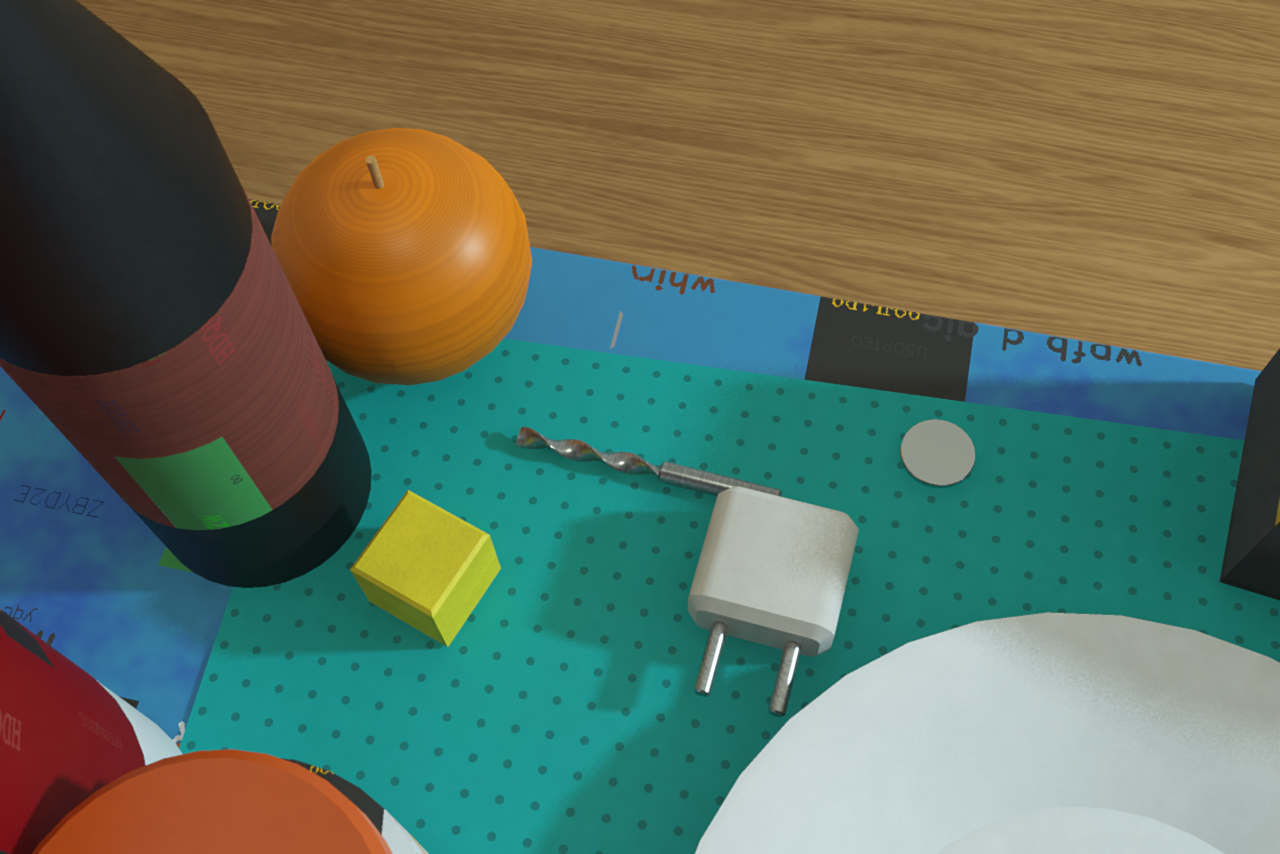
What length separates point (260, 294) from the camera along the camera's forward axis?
27.4cm

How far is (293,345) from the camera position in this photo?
297mm

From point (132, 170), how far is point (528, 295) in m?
0.18

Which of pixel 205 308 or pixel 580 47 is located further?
pixel 580 47

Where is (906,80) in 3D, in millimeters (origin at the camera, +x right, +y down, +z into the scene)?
(324, -421, 1615)

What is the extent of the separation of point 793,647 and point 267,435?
0.14 m

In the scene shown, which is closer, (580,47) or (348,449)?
(348,449)

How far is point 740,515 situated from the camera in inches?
13.39

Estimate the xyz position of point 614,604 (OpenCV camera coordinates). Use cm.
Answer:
(-0.7, 4.7, 35.1)

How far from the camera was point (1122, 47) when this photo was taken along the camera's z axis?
5.342 feet

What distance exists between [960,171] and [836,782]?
1334 millimetres

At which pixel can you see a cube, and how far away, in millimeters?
(427, 567), 330 millimeters

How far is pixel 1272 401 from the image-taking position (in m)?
0.35

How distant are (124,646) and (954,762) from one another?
21.5cm

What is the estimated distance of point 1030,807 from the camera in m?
0.32

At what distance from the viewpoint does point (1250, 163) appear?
1542 mm

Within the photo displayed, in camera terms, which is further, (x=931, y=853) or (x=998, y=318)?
(x=998, y=318)

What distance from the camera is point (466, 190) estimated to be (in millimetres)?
342
